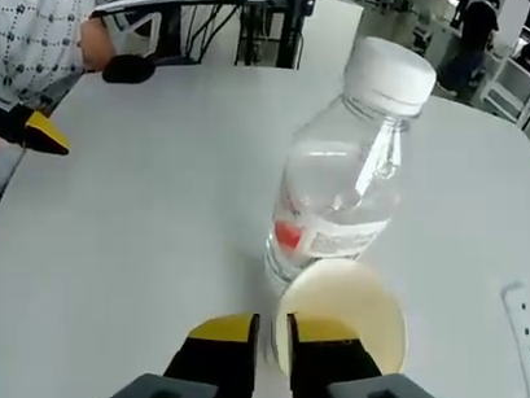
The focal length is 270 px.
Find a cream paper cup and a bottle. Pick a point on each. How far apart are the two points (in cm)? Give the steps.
Cream paper cup: pixel (342, 289), depth ≈ 12.5 cm
Bottle: pixel (337, 201), depth ≈ 10.7 cm
Difference across the image ≈ 4.5 cm
Depth difference = 12.5 - 10.7 = 1.8 cm
Total distance = √(difference across the image² + depth difference²) = √(4.5² + 1.8²) = 4.8 cm
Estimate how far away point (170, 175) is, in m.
0.26
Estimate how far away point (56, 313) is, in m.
0.15
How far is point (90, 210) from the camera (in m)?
0.22
